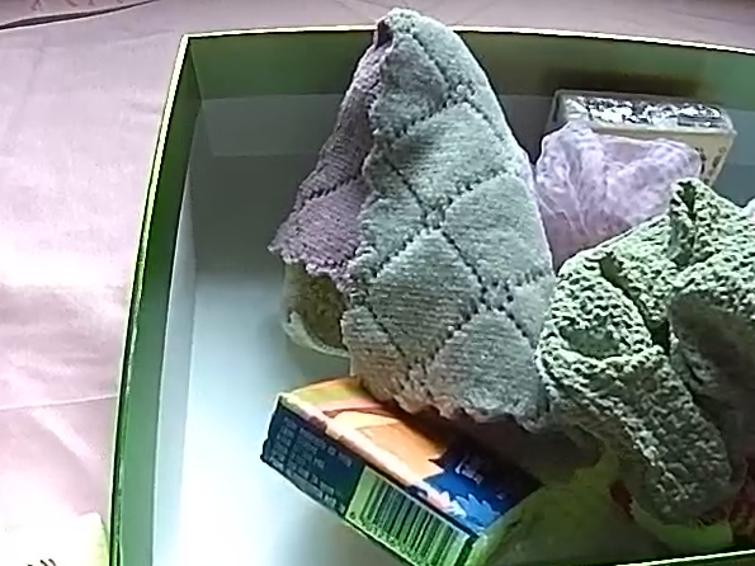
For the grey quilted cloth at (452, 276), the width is 2.3 inches.
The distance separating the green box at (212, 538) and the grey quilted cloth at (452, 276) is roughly 4.8 inches.
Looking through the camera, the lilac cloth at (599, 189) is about 9.6 inches away.
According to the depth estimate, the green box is 10.1 inches from the camera.
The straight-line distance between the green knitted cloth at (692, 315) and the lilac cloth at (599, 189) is 2.7 inches.
